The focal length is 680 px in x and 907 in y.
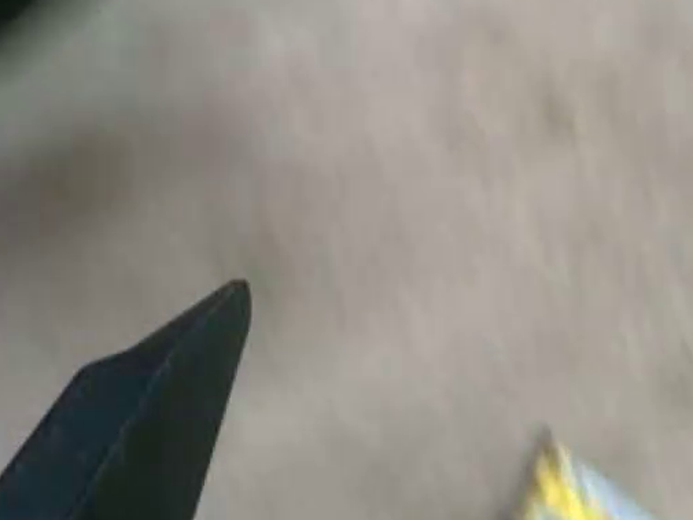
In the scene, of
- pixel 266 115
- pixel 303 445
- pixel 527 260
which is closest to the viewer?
pixel 303 445

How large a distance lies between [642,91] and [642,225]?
0.145 meters

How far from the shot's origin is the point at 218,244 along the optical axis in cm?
46.7

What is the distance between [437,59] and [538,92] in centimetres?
9.3

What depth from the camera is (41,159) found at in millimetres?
510

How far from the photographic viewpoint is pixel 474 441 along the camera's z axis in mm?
385

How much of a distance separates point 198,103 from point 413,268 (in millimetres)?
207

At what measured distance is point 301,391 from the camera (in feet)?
1.324

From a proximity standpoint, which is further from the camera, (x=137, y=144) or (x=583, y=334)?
(x=137, y=144)

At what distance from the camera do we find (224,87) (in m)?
0.562

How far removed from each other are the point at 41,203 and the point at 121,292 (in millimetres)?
87

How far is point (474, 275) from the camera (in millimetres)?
455

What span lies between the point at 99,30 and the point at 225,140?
0.515 ft

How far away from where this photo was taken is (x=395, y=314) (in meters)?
0.436

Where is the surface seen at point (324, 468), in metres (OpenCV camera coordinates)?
(-0.010, 0.084, 0.377)

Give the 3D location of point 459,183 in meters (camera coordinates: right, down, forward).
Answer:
(0.086, -0.044, 0.505)

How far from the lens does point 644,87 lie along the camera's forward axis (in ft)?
1.910

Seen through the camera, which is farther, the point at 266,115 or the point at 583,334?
the point at 266,115

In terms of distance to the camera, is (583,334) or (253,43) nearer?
(583,334)

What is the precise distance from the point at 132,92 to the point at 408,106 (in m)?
0.215

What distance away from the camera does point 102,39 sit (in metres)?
0.594

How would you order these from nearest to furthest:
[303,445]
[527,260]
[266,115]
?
[303,445], [527,260], [266,115]

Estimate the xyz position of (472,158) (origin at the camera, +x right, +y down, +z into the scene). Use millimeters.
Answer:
(100, -60, 522)
